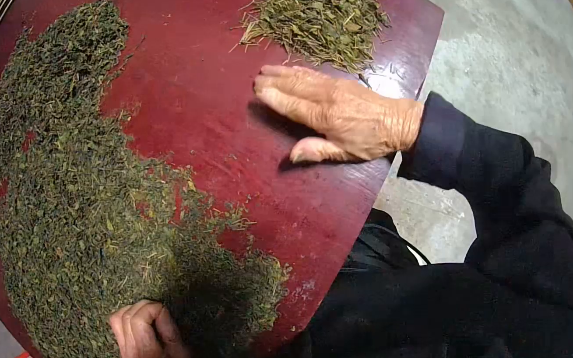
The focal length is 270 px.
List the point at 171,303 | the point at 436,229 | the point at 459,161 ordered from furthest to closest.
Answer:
the point at 436,229
the point at 171,303
the point at 459,161

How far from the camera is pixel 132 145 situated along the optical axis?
0.893ft

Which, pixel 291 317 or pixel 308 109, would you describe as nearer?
pixel 308 109

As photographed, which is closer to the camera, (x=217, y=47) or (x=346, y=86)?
(x=346, y=86)

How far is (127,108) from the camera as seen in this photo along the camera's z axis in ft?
0.900

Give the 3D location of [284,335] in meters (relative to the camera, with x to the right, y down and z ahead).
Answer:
(-0.003, 0.177, 0.268)

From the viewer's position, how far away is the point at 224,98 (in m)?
0.276

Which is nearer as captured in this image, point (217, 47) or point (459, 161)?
point (459, 161)

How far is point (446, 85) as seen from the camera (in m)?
0.850

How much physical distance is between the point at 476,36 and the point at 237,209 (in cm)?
132.5

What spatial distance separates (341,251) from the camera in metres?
0.273

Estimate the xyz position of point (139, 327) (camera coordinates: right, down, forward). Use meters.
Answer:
(-0.130, 0.131, 0.185)

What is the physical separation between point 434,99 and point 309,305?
0.838 feet

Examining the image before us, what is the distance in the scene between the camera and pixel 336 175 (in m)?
0.274

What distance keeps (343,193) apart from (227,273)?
148 millimetres

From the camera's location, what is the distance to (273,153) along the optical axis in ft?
0.900

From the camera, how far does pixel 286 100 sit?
23.5 centimetres

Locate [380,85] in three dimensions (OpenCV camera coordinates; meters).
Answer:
(0.104, -0.104, 0.273)

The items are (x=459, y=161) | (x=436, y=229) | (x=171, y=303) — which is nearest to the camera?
(x=459, y=161)

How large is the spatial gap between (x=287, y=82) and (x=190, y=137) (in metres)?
0.118

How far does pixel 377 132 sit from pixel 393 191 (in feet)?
2.230

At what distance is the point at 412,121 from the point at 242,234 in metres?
0.203

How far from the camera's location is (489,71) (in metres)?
0.873
